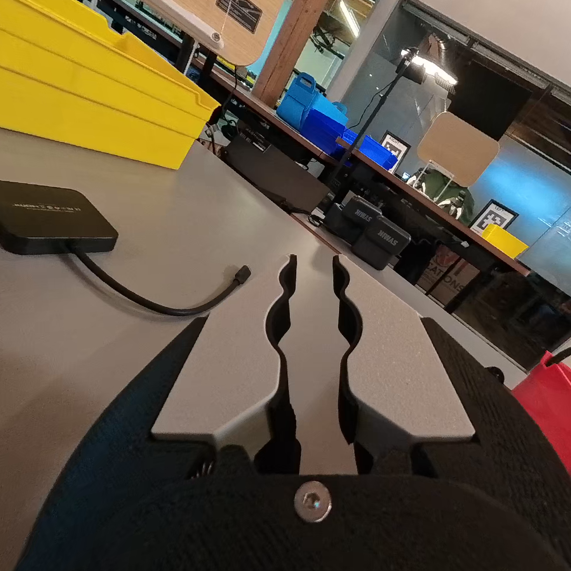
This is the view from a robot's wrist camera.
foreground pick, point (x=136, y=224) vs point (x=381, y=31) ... point (x=136, y=224)
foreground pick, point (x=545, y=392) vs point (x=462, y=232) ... point (x=545, y=392)
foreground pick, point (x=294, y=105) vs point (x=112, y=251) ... point (x=112, y=251)
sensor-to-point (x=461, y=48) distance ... 3.20 meters
